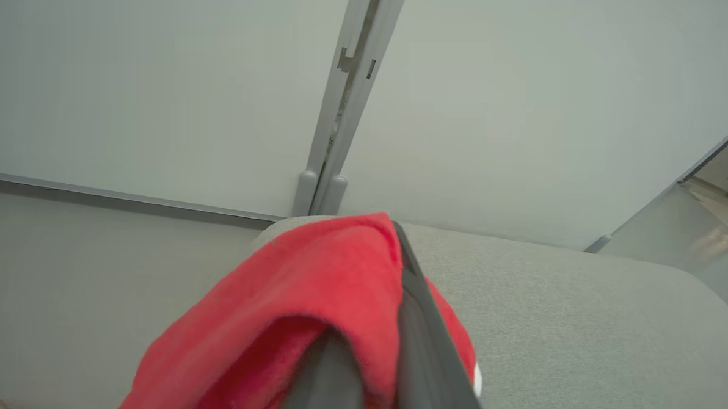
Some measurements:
what depth is the surface at x=528, y=301 at
(Unit: centimeters) Tell me briefly.
Answer:
Seen from the camera, the surface at x=528, y=301 lies at a depth of 42.3 cm.
what depth is the surface at x=111, y=279 at
(Unit: centimeters) Tell me briefly.
Answer:
Seen from the camera, the surface at x=111, y=279 lies at a depth of 58.8 cm.
what depth is the surface at x=143, y=141 at
(Unit: centimeters) Tell me briefly.
Answer:
Seen from the camera, the surface at x=143, y=141 lies at a depth of 59.1 cm.
what depth is the surface at x=185, y=14 at
(Unit: centimeters) Tell me briefly.
Answer:
Seen from the camera, the surface at x=185, y=14 lies at a depth of 45.9 cm.
